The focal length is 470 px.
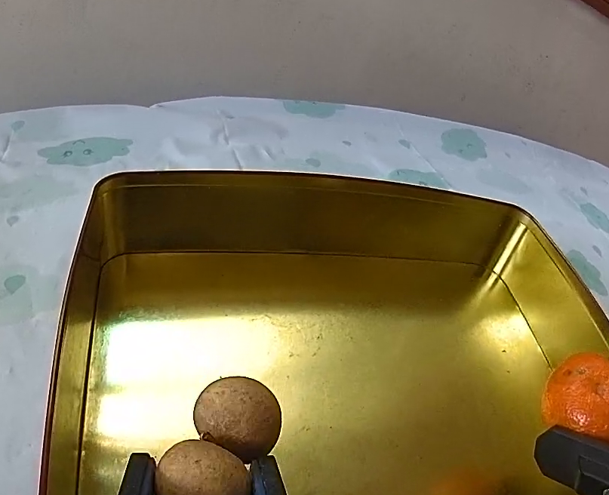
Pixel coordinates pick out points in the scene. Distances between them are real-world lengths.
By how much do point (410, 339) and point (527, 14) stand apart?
22.51 inches

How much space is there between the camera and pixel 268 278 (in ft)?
0.75

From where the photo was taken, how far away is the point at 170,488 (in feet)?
0.31

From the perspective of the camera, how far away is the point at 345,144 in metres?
0.38

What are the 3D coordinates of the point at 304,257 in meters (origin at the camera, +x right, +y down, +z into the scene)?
(0.000, 0.005, 0.246)

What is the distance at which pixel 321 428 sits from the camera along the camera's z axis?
6.78 inches

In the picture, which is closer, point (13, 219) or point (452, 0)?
point (13, 219)

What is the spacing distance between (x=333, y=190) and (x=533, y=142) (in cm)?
41.4

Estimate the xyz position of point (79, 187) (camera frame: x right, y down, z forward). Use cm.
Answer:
(-13.8, -4.3, 26.8)

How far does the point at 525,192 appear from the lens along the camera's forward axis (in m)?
0.40

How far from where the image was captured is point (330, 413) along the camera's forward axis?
0.587 feet

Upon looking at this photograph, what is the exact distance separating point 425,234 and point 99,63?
0.39m

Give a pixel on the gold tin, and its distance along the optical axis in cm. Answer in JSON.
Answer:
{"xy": [349, 199], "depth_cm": 23.4}

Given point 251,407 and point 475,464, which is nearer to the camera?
point 251,407

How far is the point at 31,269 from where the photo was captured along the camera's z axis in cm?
20.5

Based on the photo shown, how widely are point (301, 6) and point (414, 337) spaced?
16.16 inches

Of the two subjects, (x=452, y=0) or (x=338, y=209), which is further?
(x=452, y=0)

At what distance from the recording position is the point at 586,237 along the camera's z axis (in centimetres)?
37.8
